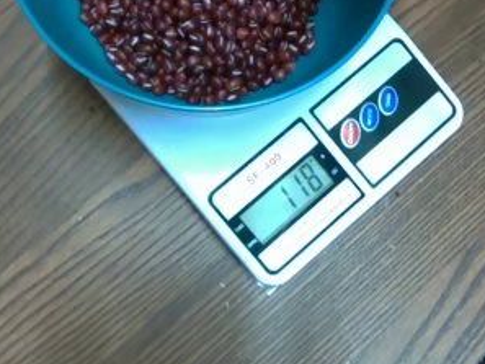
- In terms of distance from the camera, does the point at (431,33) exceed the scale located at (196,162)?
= yes
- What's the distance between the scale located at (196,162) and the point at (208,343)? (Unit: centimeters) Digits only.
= 9.8
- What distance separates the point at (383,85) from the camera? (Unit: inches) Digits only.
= 11.7
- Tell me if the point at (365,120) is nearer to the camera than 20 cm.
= no
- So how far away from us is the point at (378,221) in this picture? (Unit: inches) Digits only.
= 12.0
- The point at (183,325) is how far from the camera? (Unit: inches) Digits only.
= 11.3
